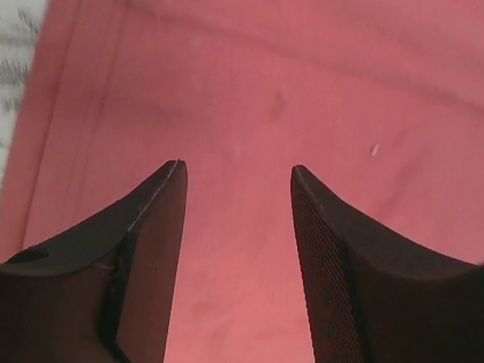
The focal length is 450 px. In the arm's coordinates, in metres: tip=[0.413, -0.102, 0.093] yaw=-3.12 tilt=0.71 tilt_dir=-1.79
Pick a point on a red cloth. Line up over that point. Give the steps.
Red cloth: at (346, 8)
Where the gripper would land: (205, 126)
Error right in the image ≈ 0.071 m
Error up in the image ≈ 0.057 m
Image right, in the arm's axes = (cos(yaw), sin(yaw)) = (cos(-3.12), sin(-3.12)) = (-1.000, -0.022)
Image up, in the arm's axes = (-sin(yaw), cos(yaw)) = (0.022, -1.000)
Move = error right × image right + error up × image up = 0.071 × (-1.000, -0.022) + 0.057 × (0.022, -1.000) = (-0.070, -0.059) m
Target = tip + move = (0.413, -0.102) + (-0.070, -0.059) = (0.343, -0.161) m
Distance to move = √((-0.070)² + (-0.059)²) = 0.092 m
Lined up already (within 0.02 m)? 0.092 ≥ 0.02, so no
